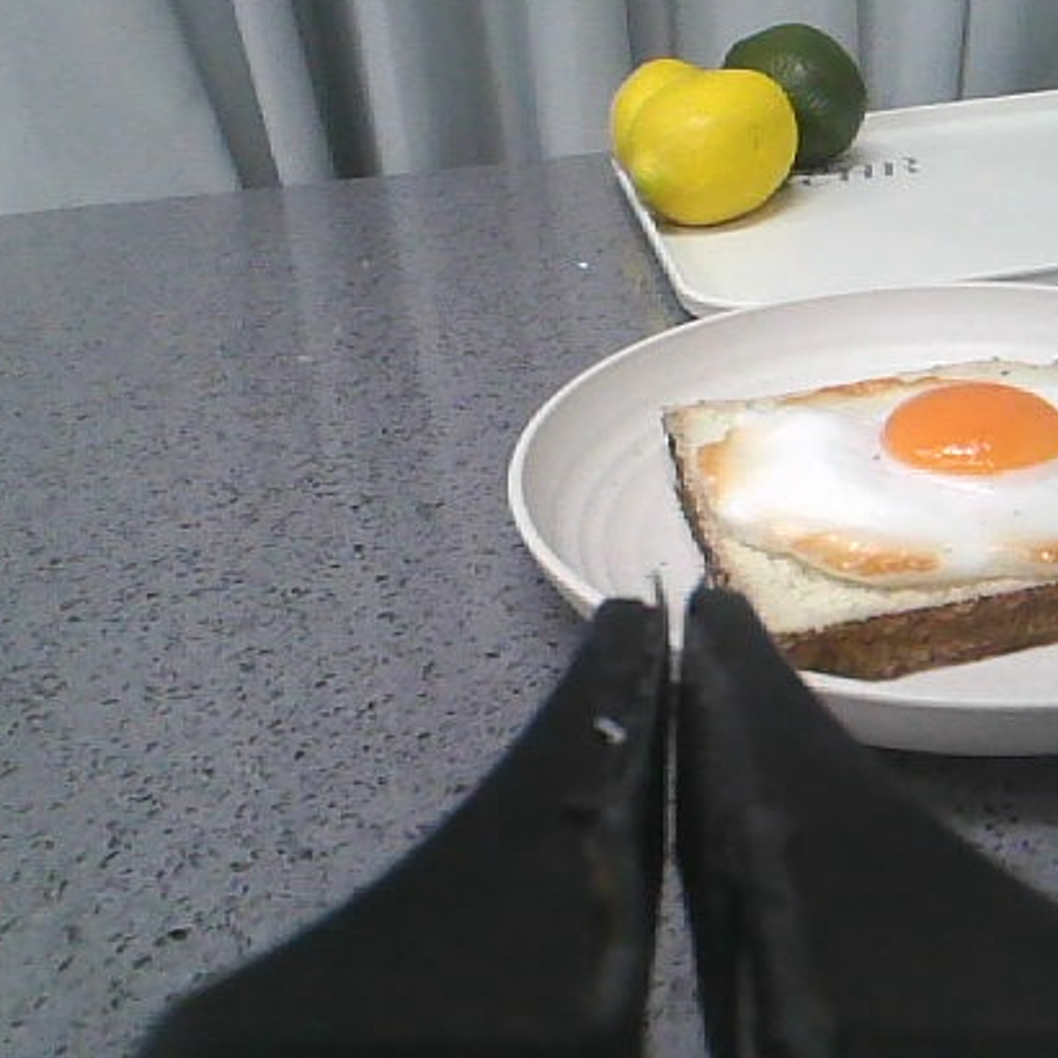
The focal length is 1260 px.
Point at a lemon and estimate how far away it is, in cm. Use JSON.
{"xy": [710, 140], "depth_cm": 51.4}
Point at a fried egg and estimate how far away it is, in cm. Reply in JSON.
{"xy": [963, 478], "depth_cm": 27.0}
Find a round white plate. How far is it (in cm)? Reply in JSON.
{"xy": [592, 478], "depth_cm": 31.3}
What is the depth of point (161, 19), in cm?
65.2
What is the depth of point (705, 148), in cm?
51.3
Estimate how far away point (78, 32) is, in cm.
64.5
